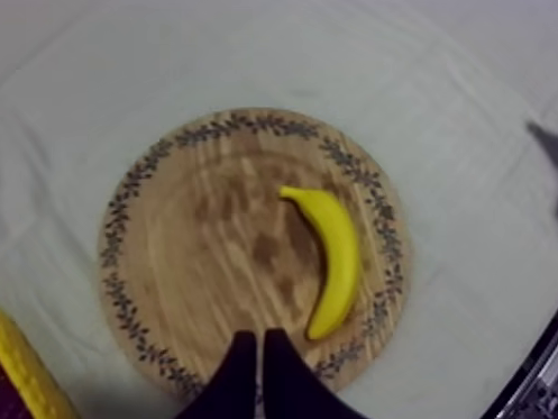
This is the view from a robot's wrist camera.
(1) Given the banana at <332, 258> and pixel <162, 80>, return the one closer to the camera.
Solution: banana at <332, 258>
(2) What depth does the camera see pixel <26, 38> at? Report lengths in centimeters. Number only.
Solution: 47.1
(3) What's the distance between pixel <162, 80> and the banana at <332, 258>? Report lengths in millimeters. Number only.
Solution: 307
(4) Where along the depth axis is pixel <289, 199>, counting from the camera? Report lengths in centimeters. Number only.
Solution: 46.6
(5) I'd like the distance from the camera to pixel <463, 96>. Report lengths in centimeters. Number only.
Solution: 49.9
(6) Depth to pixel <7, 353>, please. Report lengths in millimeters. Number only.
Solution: 313
